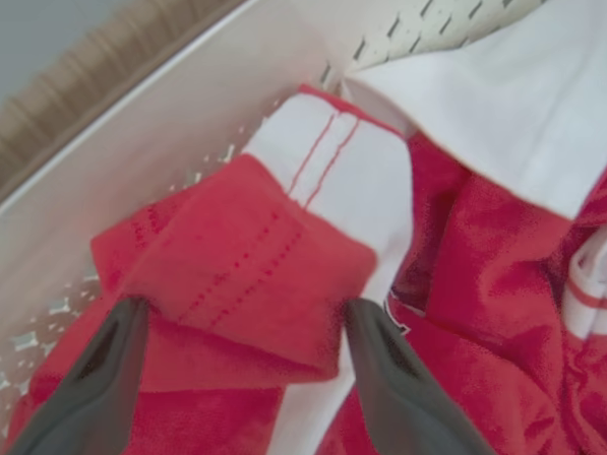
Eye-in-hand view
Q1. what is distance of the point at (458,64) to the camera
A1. 14.8 cm.

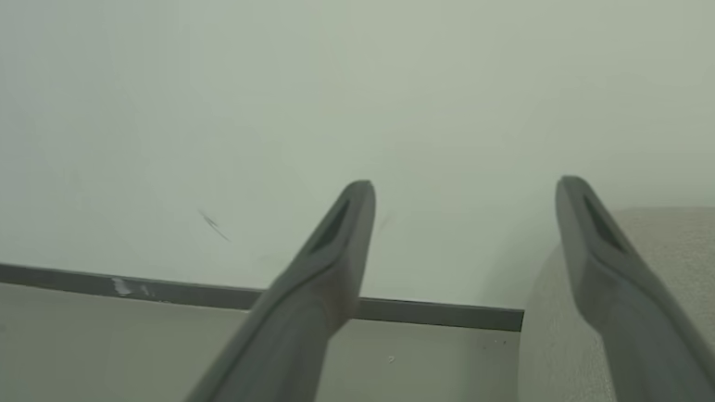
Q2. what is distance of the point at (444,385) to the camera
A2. 65.4 cm.

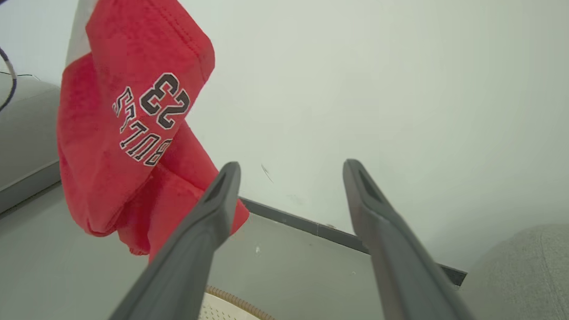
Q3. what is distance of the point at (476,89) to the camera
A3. 38.4 cm.

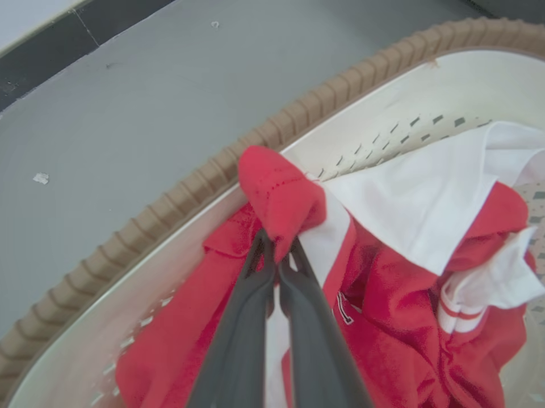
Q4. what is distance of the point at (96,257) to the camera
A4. 10.9 cm.

